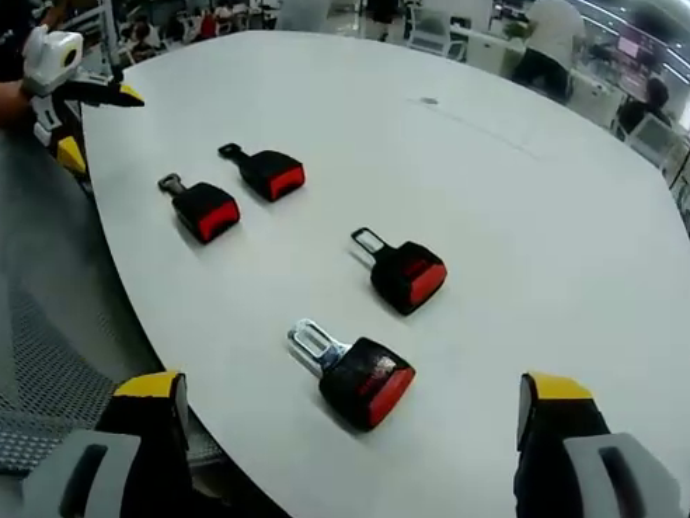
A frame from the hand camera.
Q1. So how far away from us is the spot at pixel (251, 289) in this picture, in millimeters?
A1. About 248 mm from the camera.

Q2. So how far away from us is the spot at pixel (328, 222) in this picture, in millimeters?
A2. About 308 mm from the camera.

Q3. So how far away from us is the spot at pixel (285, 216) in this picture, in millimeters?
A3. About 310 mm from the camera.

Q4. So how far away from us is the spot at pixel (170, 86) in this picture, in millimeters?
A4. About 687 mm from the camera.

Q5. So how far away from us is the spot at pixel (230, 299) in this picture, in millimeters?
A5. About 240 mm from the camera.

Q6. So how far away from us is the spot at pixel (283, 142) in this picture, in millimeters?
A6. About 420 mm from the camera.

